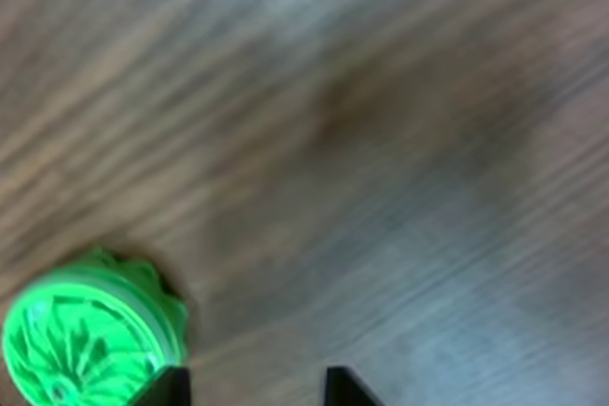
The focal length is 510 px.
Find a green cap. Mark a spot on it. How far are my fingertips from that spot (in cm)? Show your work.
Where the fingertips would meet: at (246, 396), depth ~ 9.5 cm
Green cap: at (93, 334), depth ~ 14.0 cm
Ahead = object depth - fingertip depth = 14.0 - 9.5 = 4.5 cm
Right of the fingertips ~ -4.2 cm
Down from the fingertips ~ 0.0 cm
Distance = sqrt(ahead**2 + right**2 + down**2) = sqrt(4.5**2 + (-4.2)**2 + 0.0**2) = 6.2 cm
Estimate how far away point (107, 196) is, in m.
0.152
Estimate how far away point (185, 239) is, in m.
0.153
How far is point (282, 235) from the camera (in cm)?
14.7
